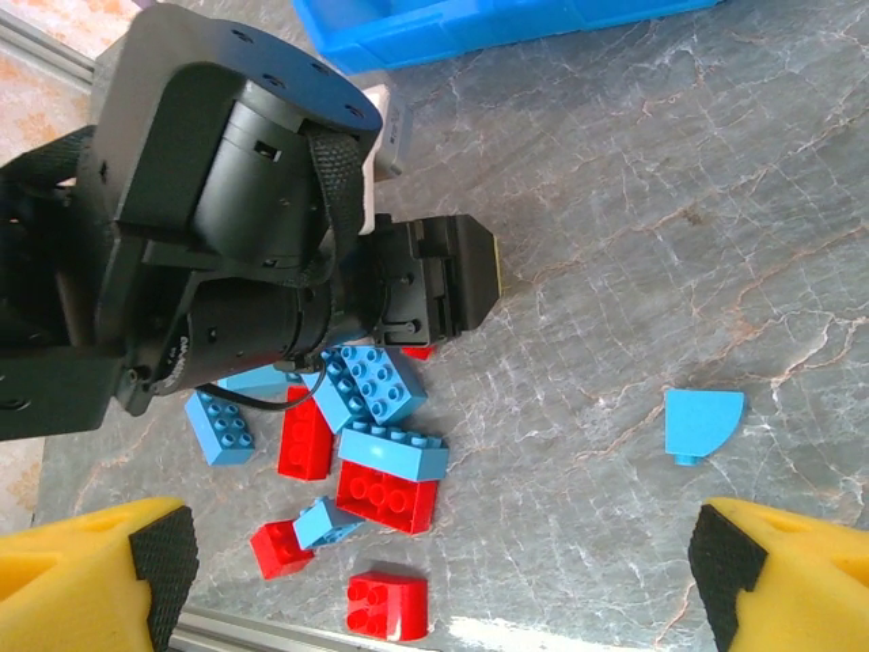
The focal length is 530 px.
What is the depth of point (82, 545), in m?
0.071
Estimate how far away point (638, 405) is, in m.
0.277
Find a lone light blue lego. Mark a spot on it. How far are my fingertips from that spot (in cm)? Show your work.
Where the fingertips would meet: at (442, 521), depth ≈ 9.3 cm
Lone light blue lego: at (704, 424), depth ≈ 23.2 cm
Forward = object depth - fingertip depth = 23.2 - 9.3 = 13.9 cm
Right of the fingertips ≈ 11.5 cm
Down from the fingertips ≈ 1.0 cm
Total distance = √(forward² + right² + down²) = √(13.9² + 11.5² + 1.0²) = 18.1 cm
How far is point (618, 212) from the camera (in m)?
0.301
